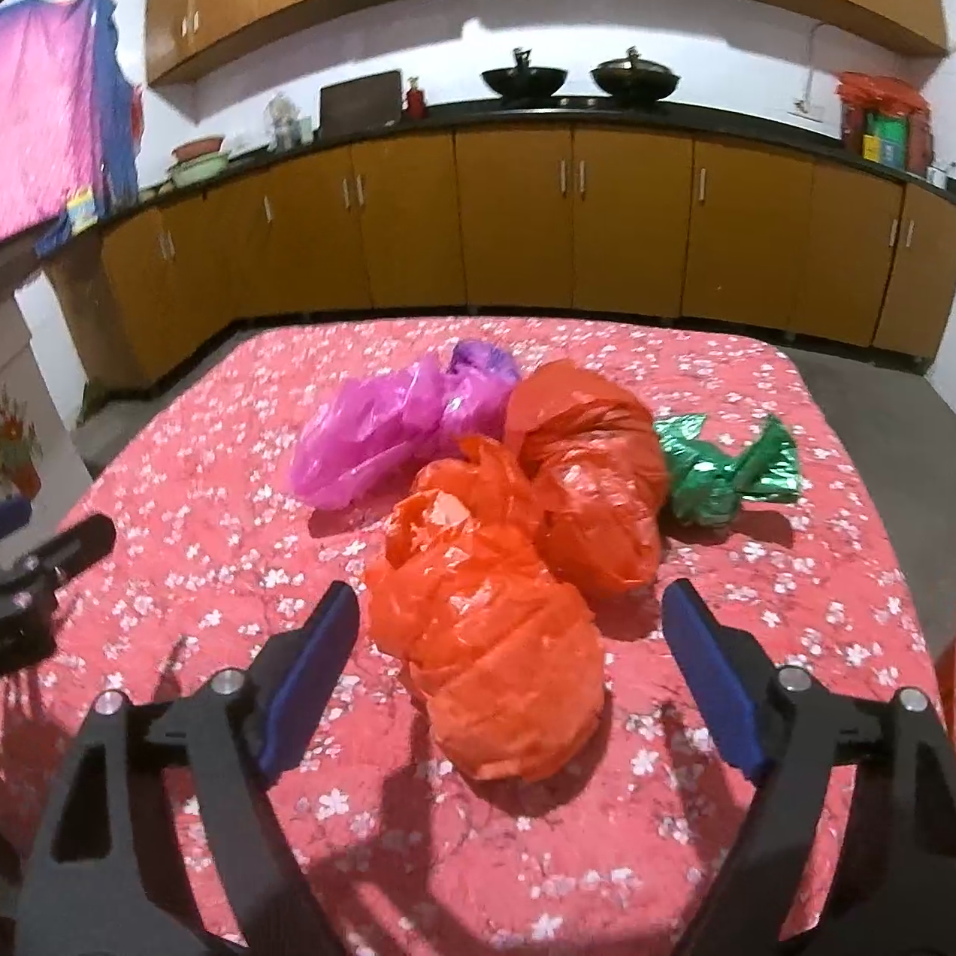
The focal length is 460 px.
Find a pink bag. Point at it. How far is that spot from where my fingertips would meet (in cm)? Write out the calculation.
Where the fingertips would meet: pixel (517, 593), depth ≈ 12.9 cm
Pink bag: pixel (373, 438), depth ≈ 21.1 cm
Forward = object depth - fingertip depth = 21.1 - 12.9 = 8.2 cm
Right of the fingertips ≈ -6.7 cm
Down from the fingertips ≈ -5.0 cm
Total distance = √(forward² + right² + down²) = √(8.2² + (-6.7)² + (-5.0)²) = 11.7 cm
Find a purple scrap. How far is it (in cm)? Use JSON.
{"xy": [482, 359], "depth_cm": 24.2}
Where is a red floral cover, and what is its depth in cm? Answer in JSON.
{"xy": [215, 581], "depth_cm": 19.3}
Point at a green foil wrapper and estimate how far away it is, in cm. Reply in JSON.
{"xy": [726, 468], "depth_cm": 19.2}
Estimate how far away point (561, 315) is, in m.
1.58
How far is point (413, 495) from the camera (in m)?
0.15
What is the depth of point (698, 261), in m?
1.33
